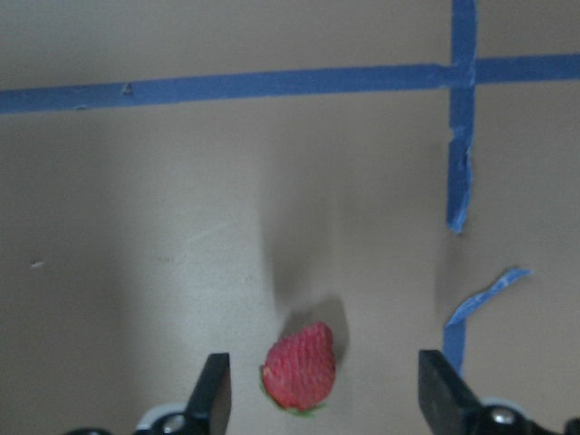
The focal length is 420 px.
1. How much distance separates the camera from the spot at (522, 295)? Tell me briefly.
I'd say 17.8 centimeters.
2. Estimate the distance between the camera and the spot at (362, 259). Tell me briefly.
Estimated at 18.0 centimeters.
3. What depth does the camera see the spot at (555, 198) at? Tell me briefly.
Maybe 17.2 centimeters.
